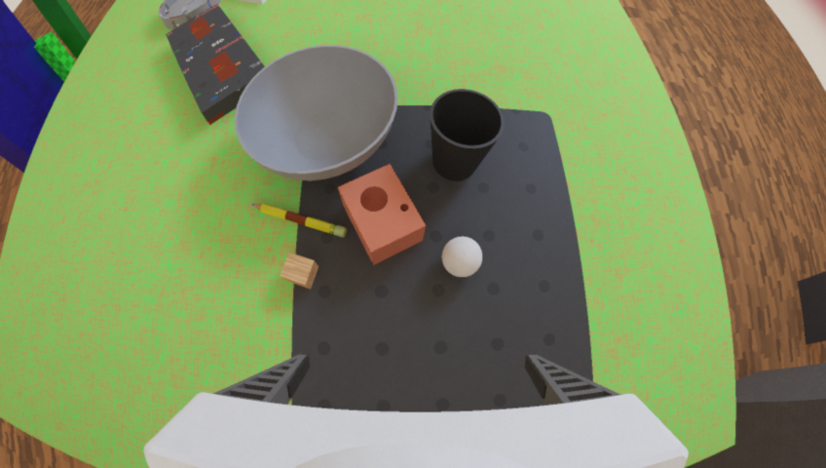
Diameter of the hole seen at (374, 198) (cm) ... 2.7
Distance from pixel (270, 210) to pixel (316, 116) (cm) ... 13.3
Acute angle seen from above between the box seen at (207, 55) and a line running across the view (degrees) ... 53
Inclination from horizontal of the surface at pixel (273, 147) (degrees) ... 44
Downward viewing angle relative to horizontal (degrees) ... 70
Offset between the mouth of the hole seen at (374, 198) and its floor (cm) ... 2.1
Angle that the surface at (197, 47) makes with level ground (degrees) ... 0
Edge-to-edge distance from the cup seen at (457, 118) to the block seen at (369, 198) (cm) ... 4.8
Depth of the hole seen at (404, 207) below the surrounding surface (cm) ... 1.6
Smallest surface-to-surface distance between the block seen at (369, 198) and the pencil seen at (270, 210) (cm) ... 0.8
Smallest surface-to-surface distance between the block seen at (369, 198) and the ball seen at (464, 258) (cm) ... 2.4
